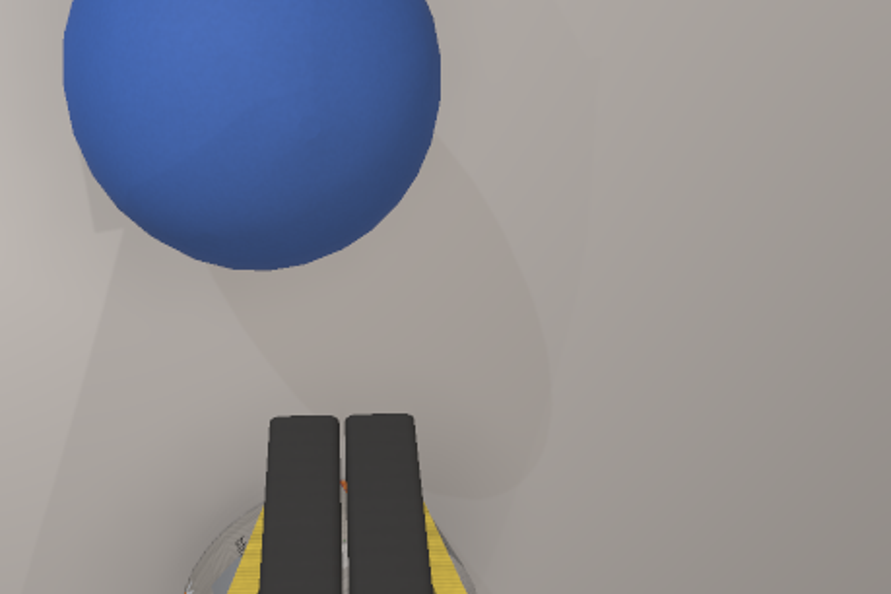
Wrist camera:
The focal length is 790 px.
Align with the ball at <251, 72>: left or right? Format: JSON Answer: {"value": "left"}
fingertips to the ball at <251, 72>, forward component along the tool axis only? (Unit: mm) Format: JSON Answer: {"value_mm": 37}
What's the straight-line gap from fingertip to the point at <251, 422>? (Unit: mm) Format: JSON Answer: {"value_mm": 110}
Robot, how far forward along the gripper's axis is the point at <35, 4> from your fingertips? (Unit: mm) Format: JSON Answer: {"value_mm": 90}
